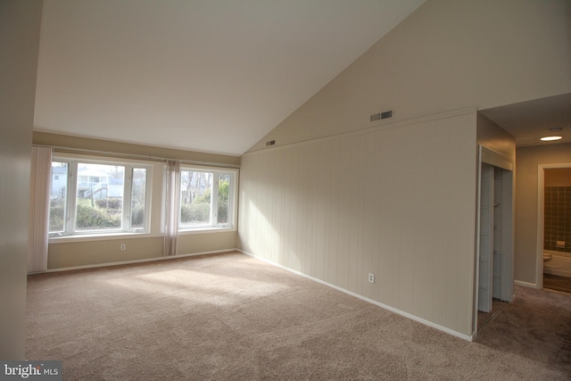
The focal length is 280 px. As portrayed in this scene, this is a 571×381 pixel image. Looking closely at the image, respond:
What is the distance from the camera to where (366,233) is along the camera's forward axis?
3.80m

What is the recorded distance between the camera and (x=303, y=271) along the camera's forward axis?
482cm

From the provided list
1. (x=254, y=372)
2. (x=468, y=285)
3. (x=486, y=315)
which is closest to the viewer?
(x=254, y=372)

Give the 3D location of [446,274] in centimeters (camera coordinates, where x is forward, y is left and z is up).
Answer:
(301, -175, -91)

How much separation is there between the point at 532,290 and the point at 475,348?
2.65m

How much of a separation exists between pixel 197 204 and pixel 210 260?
139 centimetres

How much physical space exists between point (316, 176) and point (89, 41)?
3396mm

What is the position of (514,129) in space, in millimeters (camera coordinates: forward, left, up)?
(3553, -2936, 778)

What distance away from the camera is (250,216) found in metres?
6.35

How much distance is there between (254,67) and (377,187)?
7.84ft

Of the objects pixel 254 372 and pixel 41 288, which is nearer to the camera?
pixel 254 372

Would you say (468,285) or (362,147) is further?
(362,147)

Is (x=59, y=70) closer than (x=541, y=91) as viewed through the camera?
No

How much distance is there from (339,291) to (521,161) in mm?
3814

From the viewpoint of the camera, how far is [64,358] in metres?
2.33

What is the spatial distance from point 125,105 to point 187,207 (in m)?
2.63

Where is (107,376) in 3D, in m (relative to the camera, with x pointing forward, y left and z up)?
(2.12, 1.36, -1.43)

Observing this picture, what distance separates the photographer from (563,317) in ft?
11.1

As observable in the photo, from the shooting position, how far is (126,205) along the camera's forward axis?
544 cm

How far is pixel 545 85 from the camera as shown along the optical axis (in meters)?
2.46

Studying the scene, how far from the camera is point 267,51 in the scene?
3664mm

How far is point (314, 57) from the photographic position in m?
3.91

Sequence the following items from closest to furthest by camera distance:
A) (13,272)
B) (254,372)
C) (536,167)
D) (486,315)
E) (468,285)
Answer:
(13,272)
(254,372)
(468,285)
(486,315)
(536,167)
